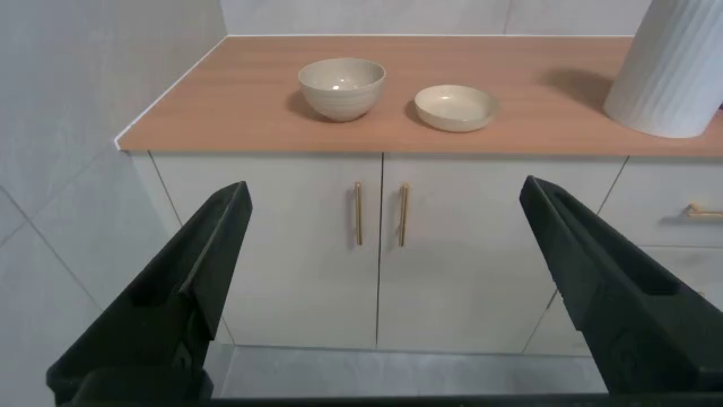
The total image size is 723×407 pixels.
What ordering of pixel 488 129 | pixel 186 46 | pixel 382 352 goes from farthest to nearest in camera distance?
pixel 382 352 > pixel 186 46 > pixel 488 129

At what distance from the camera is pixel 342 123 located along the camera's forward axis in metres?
0.594

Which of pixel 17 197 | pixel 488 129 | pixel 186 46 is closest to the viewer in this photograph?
pixel 17 197

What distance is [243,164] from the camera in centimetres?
59.1

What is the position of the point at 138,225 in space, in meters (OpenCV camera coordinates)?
(-0.371, 0.031, 0.617)

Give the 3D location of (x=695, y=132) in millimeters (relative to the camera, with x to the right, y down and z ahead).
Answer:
(519, -114, 554)

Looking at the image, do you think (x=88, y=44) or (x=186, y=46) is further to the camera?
(x=186, y=46)

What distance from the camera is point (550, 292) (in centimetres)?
78.8

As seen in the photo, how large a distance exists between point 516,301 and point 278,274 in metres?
0.529

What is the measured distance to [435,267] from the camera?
2.460 ft

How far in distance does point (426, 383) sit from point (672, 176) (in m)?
0.774

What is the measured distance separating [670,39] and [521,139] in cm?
24.0

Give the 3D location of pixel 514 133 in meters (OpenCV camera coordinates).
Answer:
(0.243, -0.114, 0.568)

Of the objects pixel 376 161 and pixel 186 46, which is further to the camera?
pixel 186 46

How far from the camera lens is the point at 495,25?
959 mm

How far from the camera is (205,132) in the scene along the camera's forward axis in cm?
56.6

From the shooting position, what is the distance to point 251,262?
2.485ft

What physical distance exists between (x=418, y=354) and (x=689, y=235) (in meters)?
0.718

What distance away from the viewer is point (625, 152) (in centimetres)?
54.7

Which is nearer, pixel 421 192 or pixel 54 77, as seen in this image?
pixel 54 77

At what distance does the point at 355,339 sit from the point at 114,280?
1.934 feet

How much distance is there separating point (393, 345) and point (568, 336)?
0.438m

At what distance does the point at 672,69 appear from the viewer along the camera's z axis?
519mm
